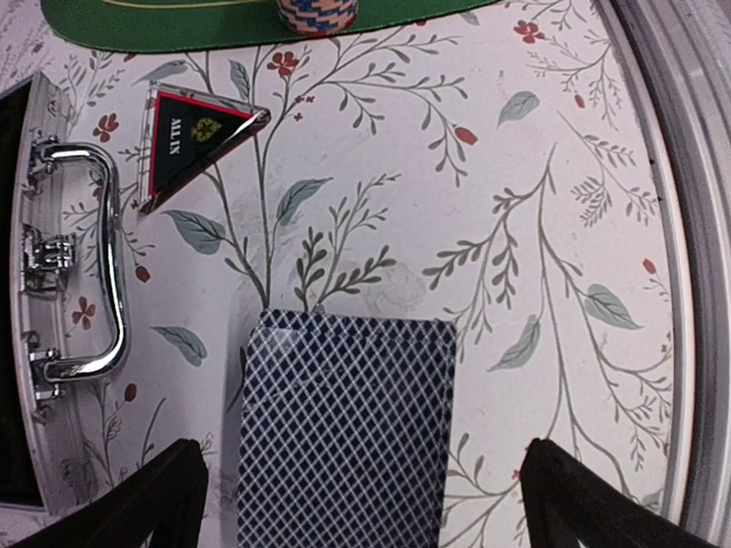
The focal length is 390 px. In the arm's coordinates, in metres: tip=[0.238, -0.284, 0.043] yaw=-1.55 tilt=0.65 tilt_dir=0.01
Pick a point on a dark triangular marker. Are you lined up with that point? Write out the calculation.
Dark triangular marker: at (191, 126)
Spot straight below the gripper: (363, 455)
Gap right in the picture ≈ -0.075 m
Gap up in the picture ≈ 0.125 m
Picture right, in the arm's axes = (cos(yaw), sin(yaw)) = (cos(-1.55), sin(-1.55)) = (0.021, -1.000)
Picture up, in the arm's axes = (-sin(yaw), cos(yaw)) = (1.000, 0.021)
Move = gap right × picture right + gap up × picture up = -0.075 × (0.021, -1.000) + 0.125 × (1.000, 0.021) = (0.123, 0.078) m
New position = tip + move = (0.238, -0.284) + (0.123, 0.078) = (0.361, -0.206) m
Length of the move = √(0.123² + 0.078²) = 0.146 m
Lined up (within 0.02 m)? 0.146 ≥ 0.02, so no
